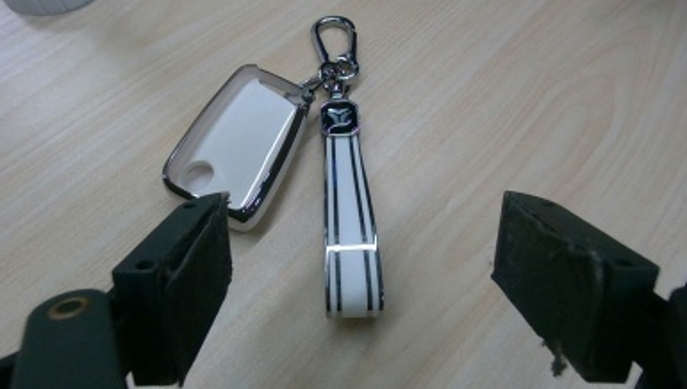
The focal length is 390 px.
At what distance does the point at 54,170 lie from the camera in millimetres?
158

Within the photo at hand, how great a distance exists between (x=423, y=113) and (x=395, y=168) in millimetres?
32

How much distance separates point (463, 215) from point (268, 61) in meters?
0.116

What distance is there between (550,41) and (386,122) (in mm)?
101

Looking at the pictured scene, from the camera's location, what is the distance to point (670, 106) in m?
0.179

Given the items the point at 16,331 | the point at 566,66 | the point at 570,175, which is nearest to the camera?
the point at 16,331

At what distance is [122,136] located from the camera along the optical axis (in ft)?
0.544

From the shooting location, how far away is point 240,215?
0.138 m

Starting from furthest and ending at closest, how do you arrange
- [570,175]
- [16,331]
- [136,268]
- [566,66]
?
[566,66]
[570,175]
[16,331]
[136,268]

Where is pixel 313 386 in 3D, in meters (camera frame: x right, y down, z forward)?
(-0.010, 0.061, 0.124)

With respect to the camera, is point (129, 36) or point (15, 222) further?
point (129, 36)

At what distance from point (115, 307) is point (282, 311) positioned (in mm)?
75

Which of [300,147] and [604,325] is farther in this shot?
[300,147]

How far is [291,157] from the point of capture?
0.507 feet

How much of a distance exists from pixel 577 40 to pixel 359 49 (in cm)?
11.2

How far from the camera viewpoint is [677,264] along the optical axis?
145 millimetres

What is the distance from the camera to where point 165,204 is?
152 mm

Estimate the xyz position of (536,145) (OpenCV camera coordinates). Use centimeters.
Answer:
(8.3, -2.1, 16.8)

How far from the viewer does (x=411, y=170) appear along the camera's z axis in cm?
16.1

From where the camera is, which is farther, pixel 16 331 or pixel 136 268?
pixel 16 331

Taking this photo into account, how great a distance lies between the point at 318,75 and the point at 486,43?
88 mm

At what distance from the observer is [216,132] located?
0.149 meters

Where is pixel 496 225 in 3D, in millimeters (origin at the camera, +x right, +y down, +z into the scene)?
(59, 12, 151)
